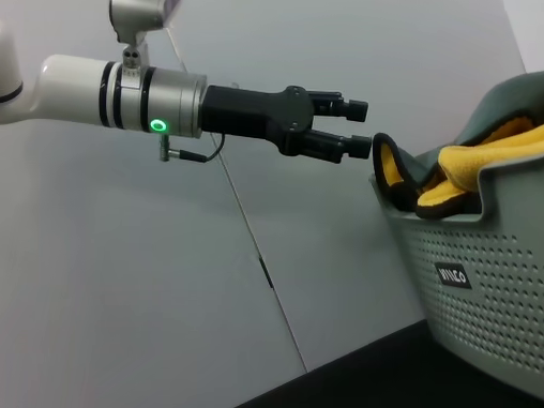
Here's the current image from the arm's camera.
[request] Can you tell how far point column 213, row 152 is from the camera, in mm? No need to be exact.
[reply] I'd estimate 763 millimeters.
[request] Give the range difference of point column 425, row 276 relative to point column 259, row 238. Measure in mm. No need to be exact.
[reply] My estimate is -159 millimeters.
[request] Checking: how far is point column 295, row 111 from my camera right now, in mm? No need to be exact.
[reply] About 578 millimeters.
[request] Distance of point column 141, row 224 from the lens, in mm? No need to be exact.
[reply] That's 747 millimeters.
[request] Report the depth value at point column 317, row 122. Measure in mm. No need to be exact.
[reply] About 785 millimeters.
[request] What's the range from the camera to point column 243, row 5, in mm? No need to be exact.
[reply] Around 771 millimeters.
